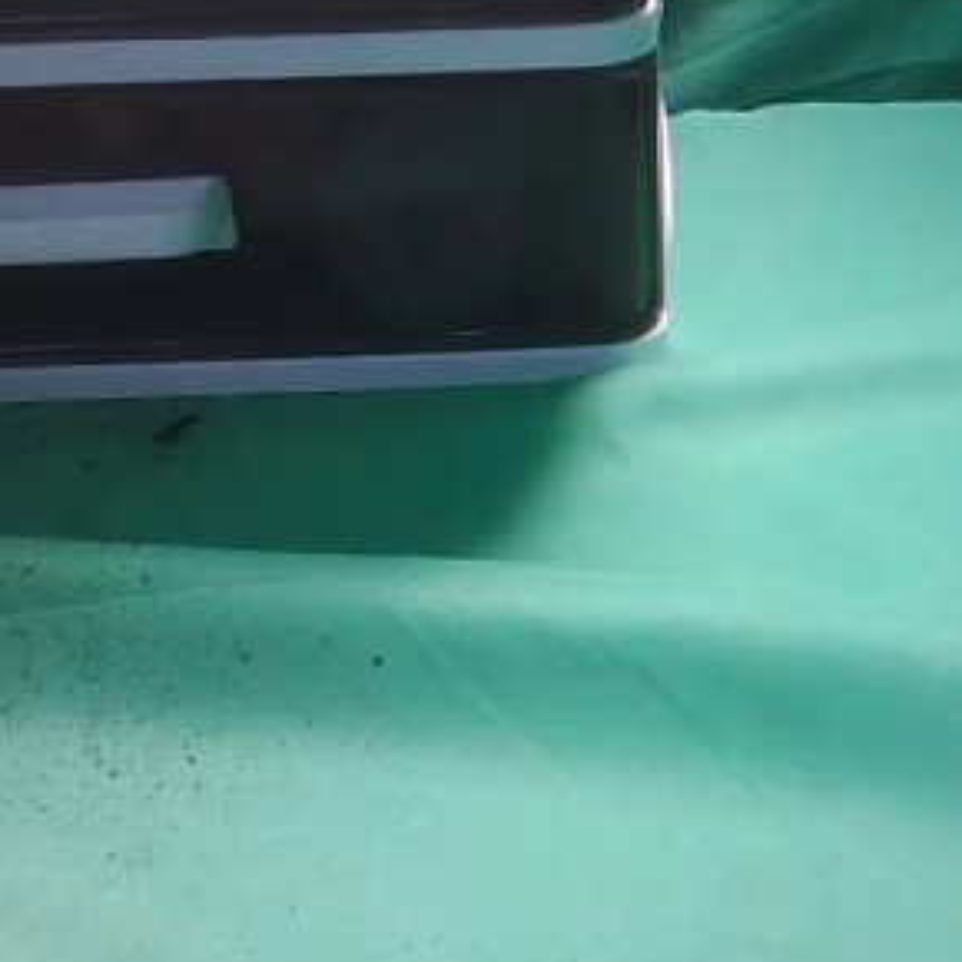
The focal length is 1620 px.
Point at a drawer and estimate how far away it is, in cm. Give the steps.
Location: (459, 213)
Opposite edges: (132, 86), (147, 361)
Size in pixels = sqrt((147 - 132)^2 + (361 - 86)^2) = 275 px
Actual size: about 7.8 cm
Depth = focal length * actual size / size in pixels = 1620 * 7.8 / 275 = 45.9 cm
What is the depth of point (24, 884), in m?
0.321
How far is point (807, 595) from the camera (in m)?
0.386
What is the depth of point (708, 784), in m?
0.335
